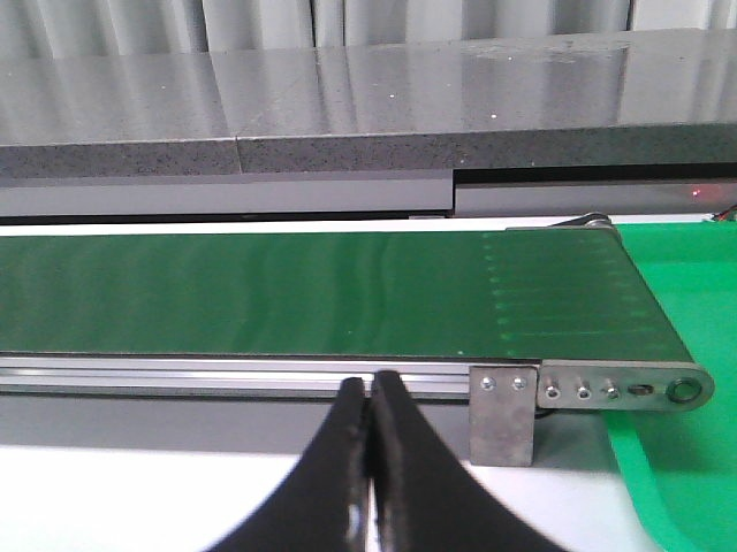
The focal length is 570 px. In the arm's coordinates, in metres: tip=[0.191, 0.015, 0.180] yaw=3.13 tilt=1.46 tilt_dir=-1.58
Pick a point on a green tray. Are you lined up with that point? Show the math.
Green tray: at (676, 459)
Where the gripper would land if lowered straight down: below the image
Offset right in the image ~ 0.158 m
Offset up in the image ~ 0.139 m
Image right, in the arm's axes = (cos(yaw), sin(yaw)) = (cos(3.13), sin(3.13)) = (-1.000, 0.012)
Image up, in the arm's axes = (-sin(yaw), cos(yaw)) = (-0.012, -1.000)
Move = offset right * image right + offset up * image up = 0.158 * (-1.000, 0.012) + 0.139 * (-0.012, -1.000) = (-0.160, -0.137) m
Goal = tip + move = (0.191, 0.015) + (-0.160, -0.137) = (0.031, -0.122) m
Length of the move = sqrt((-0.160)**2 + (-0.137)**2) = 0.211 m
Lined up (within 0.02 m)? 0.211 >= 0.02, so no
